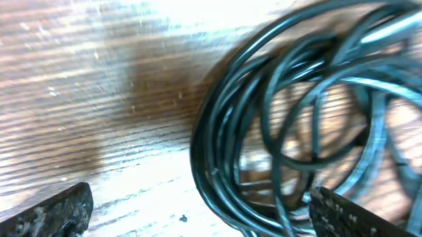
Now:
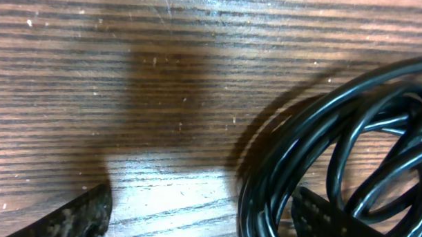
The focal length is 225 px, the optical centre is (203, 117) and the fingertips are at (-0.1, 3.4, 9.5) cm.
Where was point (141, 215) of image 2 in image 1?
[121, 197]
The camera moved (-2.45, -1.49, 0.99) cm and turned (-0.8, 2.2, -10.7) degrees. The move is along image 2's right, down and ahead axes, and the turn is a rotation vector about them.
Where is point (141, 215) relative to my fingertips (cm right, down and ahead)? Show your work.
Match in image 1: (121, 197)
Lens distortion: small
With the camera's turn undone = (121, 197) rotated by (0.8, -2.2, 10.7) degrees = (98, 177)
Disparity in x = 98 − 141 = -43 px
Pixels from centre = 98 − 203 = -105 px
Depth = (focal length × move right − pixels from centre × move ahead) ÷ disparity = (225 × (-2.45) − (-105) × 0.99) ÷ (-43) = (-551.25 − (-103.95)) ÷ (-43) = -447.3 ÷ (-43) = 10.4 cm
Right of the camera = (x − centre x) × depth ÷ focal length = (141 − 203) × 10.4 ÷ 225 = -2.9 cm
Down from the camera = (y − centre y) × depth ÷ focal length = (215 − 117) × 10.4 ÷ 225 = 4.5 cm
From the fingertips = (right, down, depth) − fingertips = (-2.9, 4.5, 10.4) − (-0.1, 3.4, 9.5) = (-2.8, 1.1, 0.9) cm
Is that point where the fingertips would close? maybe
